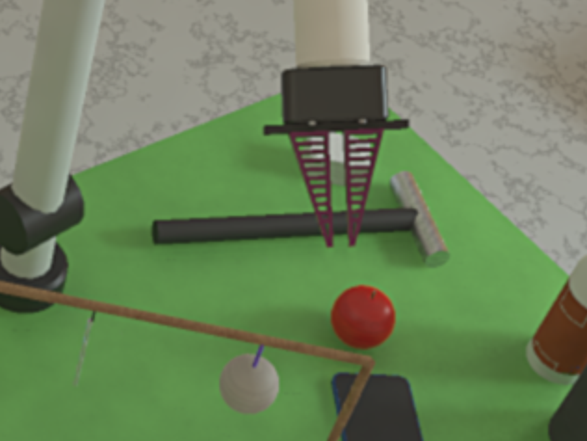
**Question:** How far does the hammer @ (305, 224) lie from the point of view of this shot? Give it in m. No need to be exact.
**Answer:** 1.4 metres.

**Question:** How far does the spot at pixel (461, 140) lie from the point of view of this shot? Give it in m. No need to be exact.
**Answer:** 2.7 metres.

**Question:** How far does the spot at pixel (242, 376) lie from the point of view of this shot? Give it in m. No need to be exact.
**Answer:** 0.9 metres.

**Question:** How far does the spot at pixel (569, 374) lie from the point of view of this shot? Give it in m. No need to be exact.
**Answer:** 1.4 metres.

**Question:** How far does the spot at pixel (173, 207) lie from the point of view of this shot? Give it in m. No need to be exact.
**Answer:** 1.4 metres.

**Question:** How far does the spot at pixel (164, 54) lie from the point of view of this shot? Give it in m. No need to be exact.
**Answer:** 2.7 metres.

